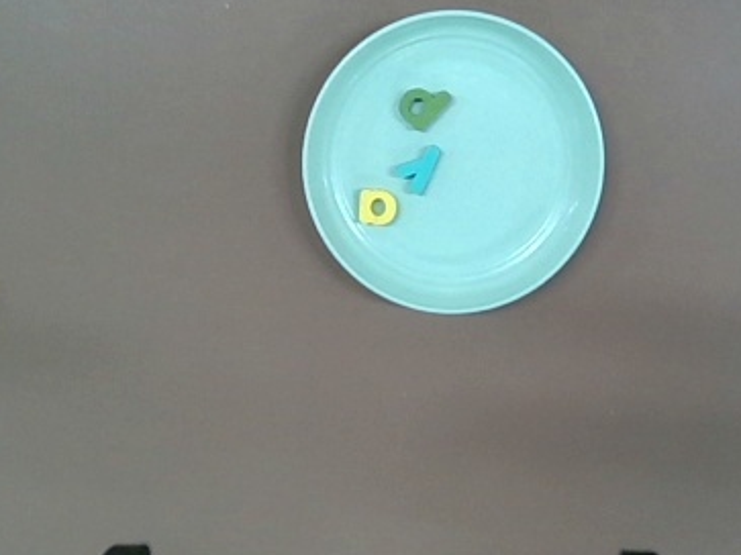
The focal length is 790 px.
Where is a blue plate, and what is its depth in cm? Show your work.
Position in the image: (505, 211)
Edges: (453, 11), (453, 313)
Span in the image = 313 − 11 = 302 px
Physical span ≈ 19.9 cm
Depth = focal length × physical span ÷ span in the image = 790 × 19.9 ÷ 302 = 52.1 cm
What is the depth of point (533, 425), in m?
0.59
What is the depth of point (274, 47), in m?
0.52
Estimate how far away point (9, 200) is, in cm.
53.9
